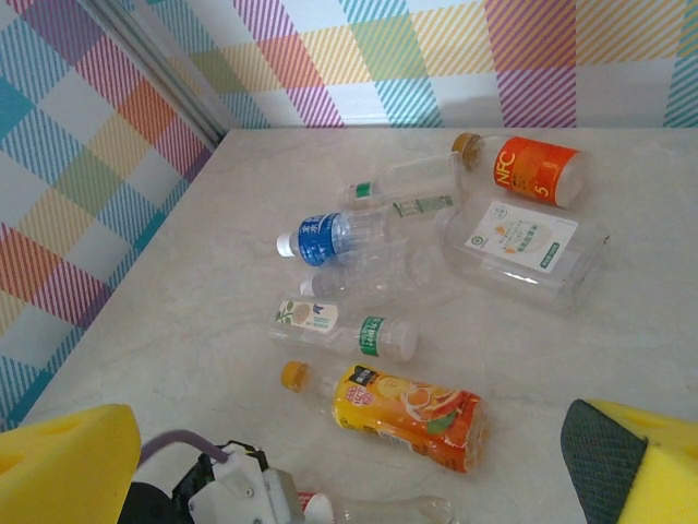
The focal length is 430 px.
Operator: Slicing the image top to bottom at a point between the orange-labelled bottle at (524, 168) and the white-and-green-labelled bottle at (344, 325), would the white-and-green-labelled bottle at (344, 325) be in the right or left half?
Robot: Left.
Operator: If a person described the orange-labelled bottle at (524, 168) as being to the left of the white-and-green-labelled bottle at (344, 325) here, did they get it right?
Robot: No.
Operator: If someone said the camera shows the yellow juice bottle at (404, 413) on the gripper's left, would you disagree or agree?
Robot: Disagree.
